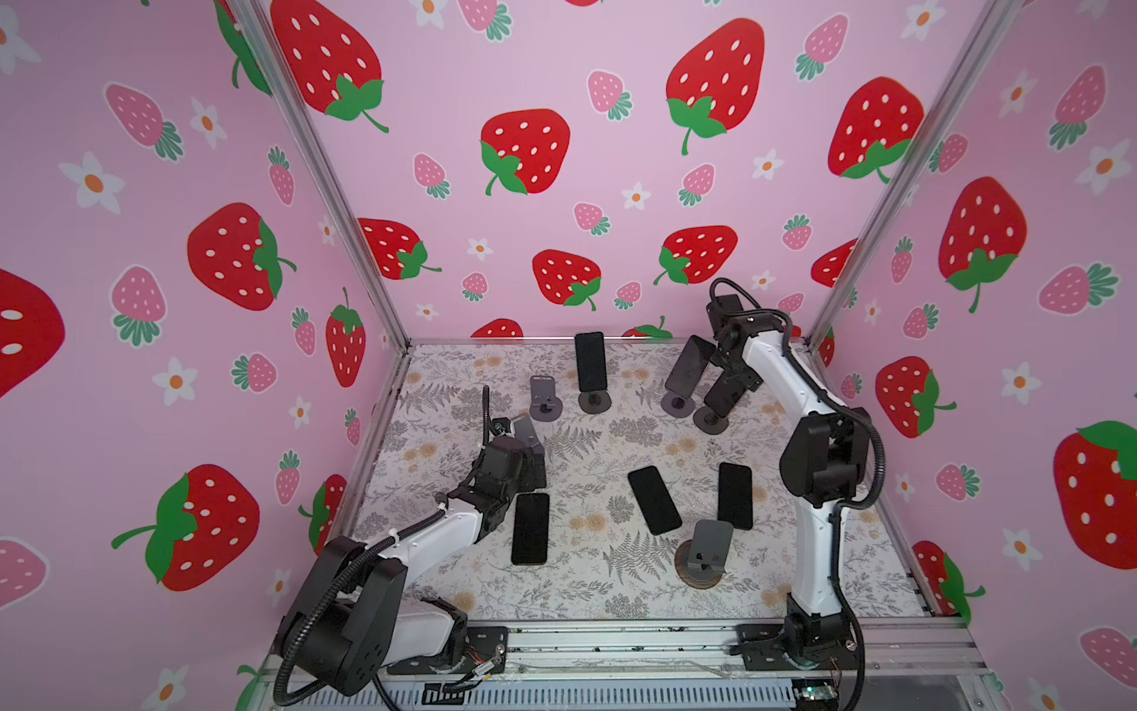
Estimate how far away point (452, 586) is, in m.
0.823
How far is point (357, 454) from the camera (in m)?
1.053
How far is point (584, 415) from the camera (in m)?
1.078
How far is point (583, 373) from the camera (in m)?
1.031
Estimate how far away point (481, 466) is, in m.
0.708
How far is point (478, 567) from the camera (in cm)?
84.8
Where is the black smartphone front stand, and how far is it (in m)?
(659, 513), 0.907 m
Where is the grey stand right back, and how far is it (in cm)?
(673, 403), 110.0 cm
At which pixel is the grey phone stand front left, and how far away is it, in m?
(523, 428), 0.951 m
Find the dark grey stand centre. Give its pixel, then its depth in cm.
(593, 402), 110.0 cm
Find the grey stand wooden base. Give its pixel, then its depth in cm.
(700, 561), 79.4 cm
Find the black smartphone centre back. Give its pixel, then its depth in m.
(590, 351), 1.016 m
